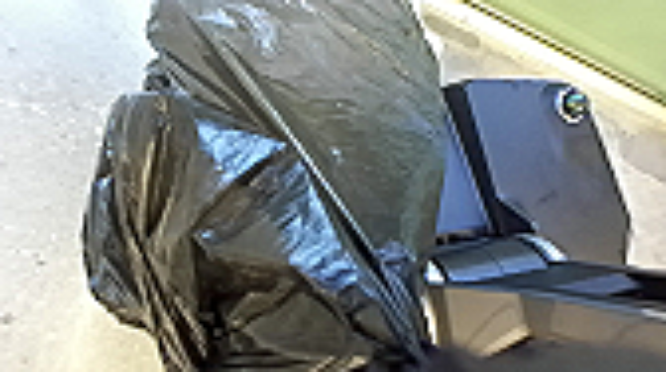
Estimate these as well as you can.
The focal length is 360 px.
- What's the camera depth reading for the spot at pixel [612, 29]?
A: 2035 millimetres
B: 1027 millimetres
- B
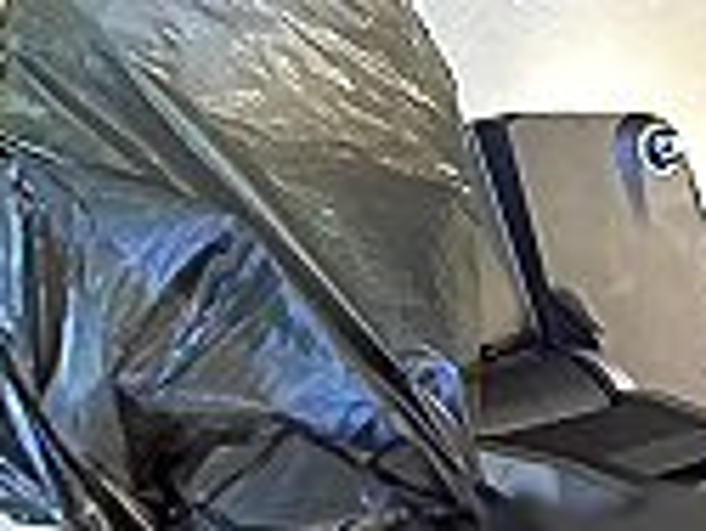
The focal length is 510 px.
- What's the camera depth reading for the spot at pixel [539, 87]?
A: 884 millimetres
B: 461 millimetres
- A
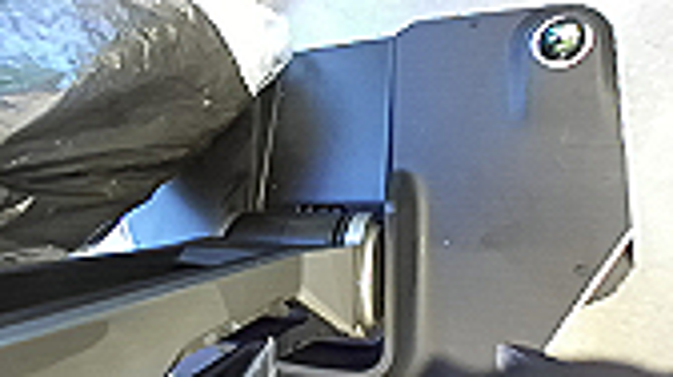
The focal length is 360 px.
- What's the camera depth reading for the jointed bar located at [202, 302]?
A: 175 millimetres
B: 27 millimetres
C: 94 millimetres
D: 51 millimetres
- A
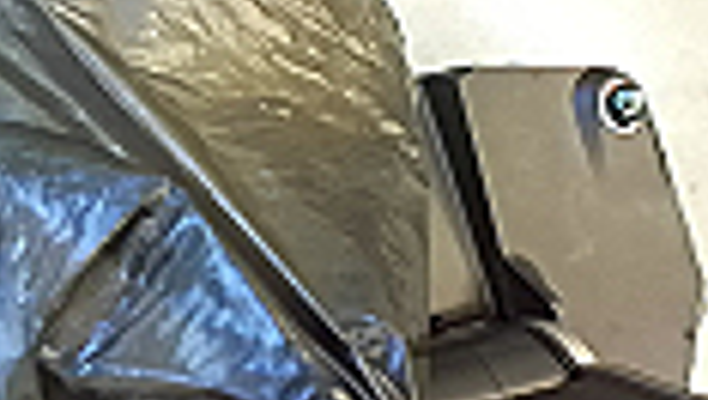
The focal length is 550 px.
- What's the camera depth reading for the spot at pixel [499, 124]?
A: 832 millimetres
B: 562 millimetres
- B
